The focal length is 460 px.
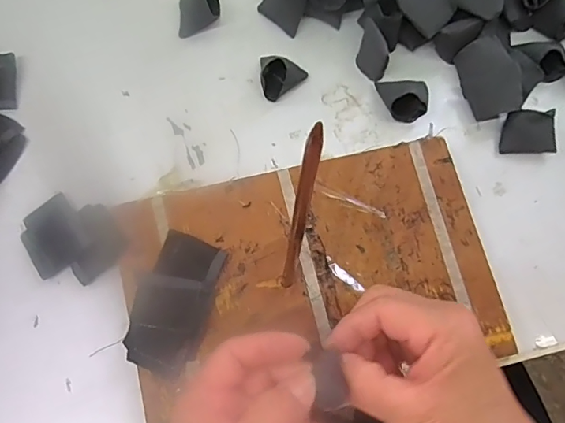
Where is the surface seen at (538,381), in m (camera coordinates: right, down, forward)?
(0.590, 0.397, 1.076)

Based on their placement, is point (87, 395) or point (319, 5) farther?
point (319, 5)

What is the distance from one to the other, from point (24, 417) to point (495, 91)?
1.448ft

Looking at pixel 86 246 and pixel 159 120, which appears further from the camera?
pixel 159 120

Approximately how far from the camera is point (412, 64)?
0.42 m

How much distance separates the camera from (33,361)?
0.33 m

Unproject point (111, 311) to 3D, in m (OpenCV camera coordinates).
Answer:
(-0.128, 0.075, 0.335)

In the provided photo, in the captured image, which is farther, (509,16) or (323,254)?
(509,16)

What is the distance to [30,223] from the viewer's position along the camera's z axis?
1.171 ft

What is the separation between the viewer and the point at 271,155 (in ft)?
1.28

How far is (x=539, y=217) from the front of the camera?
38.4cm

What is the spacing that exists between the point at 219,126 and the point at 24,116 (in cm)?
16.4

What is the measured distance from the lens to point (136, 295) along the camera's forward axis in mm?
332

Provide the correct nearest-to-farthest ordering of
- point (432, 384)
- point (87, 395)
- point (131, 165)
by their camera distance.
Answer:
1. point (432, 384)
2. point (87, 395)
3. point (131, 165)

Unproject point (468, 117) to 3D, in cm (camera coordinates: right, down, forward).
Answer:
(15.6, -7.8, 40.5)

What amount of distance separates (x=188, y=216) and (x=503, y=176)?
0.851 ft

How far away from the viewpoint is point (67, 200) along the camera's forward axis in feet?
1.19

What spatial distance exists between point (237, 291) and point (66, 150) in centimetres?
18.7

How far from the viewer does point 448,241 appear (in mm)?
361

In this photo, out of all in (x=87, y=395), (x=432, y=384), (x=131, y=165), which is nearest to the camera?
(x=432, y=384)

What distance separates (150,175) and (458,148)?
25.7 cm

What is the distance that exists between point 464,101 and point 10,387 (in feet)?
1.40

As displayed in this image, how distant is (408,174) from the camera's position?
37.6 centimetres
